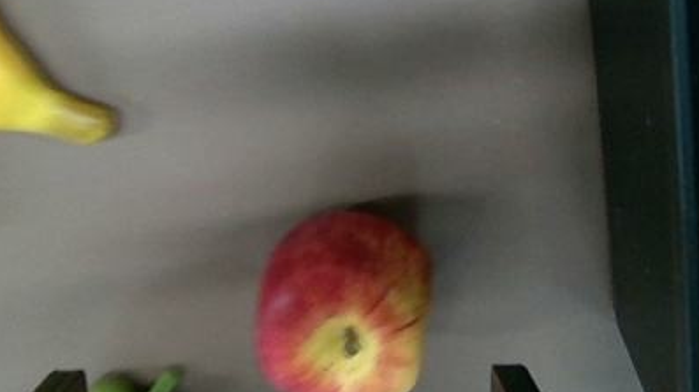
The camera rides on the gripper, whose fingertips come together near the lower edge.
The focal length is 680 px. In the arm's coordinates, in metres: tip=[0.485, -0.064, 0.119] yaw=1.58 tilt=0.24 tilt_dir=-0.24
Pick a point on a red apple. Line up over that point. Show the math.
Red apple: pixel (349, 276)
Going straight down, the gripper lands at: (329, 178)
Gap right in the picture ≈ 0.010 m
Gap up in the picture ≈ -0.014 m
Picture right, in the arm's axes = (cos(yaw), sin(yaw)) = (cos(1.58), sin(1.58)) = (-0.009, 1.000)
Picture up, in the arm's axes = (-sin(yaw), cos(yaw)) = (-1.000, -0.009)
Move = gap right × picture right + gap up × picture up = 0.010 × (-0.009, 1.000) + (-0.014) × (-1.000, -0.009) = (0.014, 0.010) m
Target = tip + move = (0.485, -0.064) + (0.014, 0.010) = (0.499, -0.054) m
Length of the move = √(0.014² + 0.010²) = 0.017 m
Lined up before the move (within 0.02 m)? 0.017 < 0.02, so yes
